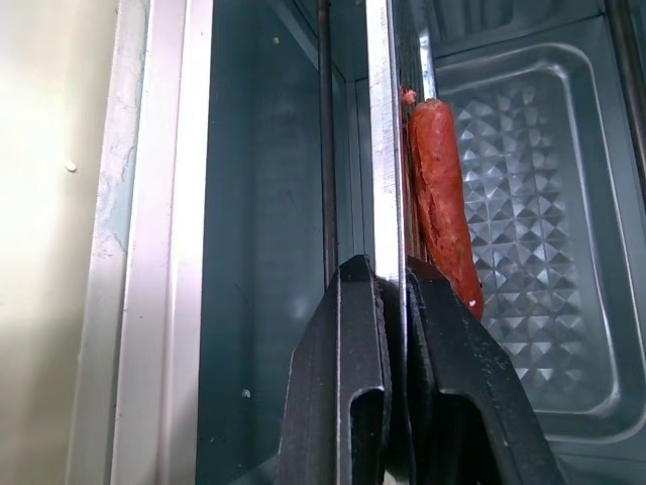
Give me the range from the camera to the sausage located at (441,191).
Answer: 11.3 centimeters.
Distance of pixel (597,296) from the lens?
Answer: 23.0 centimeters.
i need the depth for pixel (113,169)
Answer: 10.0 centimeters.
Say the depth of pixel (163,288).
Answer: 10.3 centimeters.
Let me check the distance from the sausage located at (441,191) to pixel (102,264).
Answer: 9.0 centimeters.
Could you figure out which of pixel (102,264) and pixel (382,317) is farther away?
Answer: Pixel (102,264).
